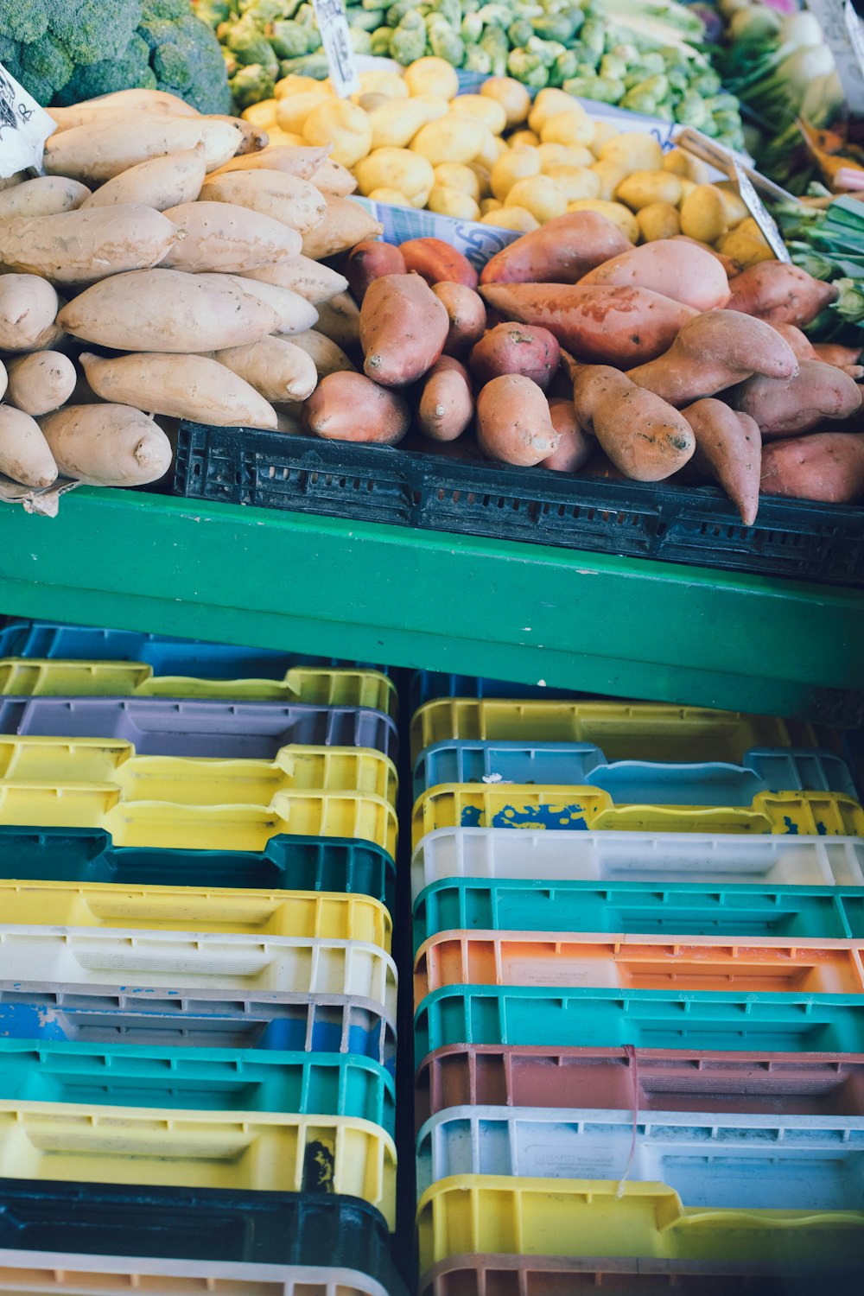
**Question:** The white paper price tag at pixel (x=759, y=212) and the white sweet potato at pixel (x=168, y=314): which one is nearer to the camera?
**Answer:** The white sweet potato.

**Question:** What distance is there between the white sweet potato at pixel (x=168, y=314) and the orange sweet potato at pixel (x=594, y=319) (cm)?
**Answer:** 35.1 centimeters.

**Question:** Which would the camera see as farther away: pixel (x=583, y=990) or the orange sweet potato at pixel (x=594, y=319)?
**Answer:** The orange sweet potato at pixel (x=594, y=319).

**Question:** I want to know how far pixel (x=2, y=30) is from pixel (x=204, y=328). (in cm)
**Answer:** 39.5 centimeters.

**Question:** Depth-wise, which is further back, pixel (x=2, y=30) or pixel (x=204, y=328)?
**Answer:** Pixel (x=2, y=30).

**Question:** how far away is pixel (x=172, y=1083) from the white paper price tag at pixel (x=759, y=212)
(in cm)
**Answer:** 95.9 centimeters.

